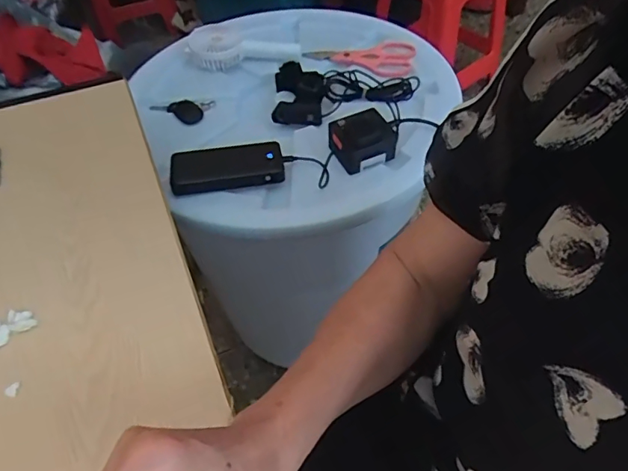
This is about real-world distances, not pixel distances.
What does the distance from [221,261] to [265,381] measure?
0.414 m

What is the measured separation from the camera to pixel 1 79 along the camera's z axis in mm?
1082

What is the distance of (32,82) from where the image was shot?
1118 mm

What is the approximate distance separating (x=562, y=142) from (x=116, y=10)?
2.319 metres

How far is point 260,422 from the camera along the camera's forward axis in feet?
0.948

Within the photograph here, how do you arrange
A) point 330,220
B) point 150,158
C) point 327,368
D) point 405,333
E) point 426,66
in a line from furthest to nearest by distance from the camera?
point 426,66 > point 150,158 > point 330,220 > point 405,333 > point 327,368

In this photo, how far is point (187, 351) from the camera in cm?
42.9

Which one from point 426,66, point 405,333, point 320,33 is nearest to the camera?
point 405,333

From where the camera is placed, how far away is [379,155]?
69.5cm

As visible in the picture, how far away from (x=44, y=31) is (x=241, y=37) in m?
0.593

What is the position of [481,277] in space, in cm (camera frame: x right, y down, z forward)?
(11.0, 2.8, 32.0)

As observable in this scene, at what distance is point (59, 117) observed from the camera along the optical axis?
671mm

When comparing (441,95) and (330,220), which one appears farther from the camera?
(441,95)

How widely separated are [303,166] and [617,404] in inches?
20.86

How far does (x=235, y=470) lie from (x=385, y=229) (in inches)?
23.73

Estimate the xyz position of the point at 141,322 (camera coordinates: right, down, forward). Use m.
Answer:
(-0.161, 0.081, 0.454)

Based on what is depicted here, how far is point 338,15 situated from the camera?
3.270 ft

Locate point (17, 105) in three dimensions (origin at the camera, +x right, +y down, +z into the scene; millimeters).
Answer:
(-389, -170, 637)

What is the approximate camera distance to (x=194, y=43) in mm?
898

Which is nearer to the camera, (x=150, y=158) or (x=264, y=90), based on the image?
(x=150, y=158)

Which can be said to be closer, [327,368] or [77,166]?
[327,368]

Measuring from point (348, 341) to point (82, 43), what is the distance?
1.084m

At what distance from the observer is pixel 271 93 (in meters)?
0.886
